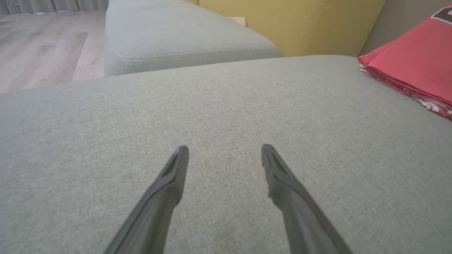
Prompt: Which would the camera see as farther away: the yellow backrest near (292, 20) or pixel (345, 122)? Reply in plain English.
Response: The yellow backrest near (292, 20) is farther.

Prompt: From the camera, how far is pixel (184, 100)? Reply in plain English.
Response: The depth is 22 cm.

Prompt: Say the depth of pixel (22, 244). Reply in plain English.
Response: Somewhere near 9 cm.

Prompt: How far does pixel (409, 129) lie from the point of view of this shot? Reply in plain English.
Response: Looks like 23 cm.

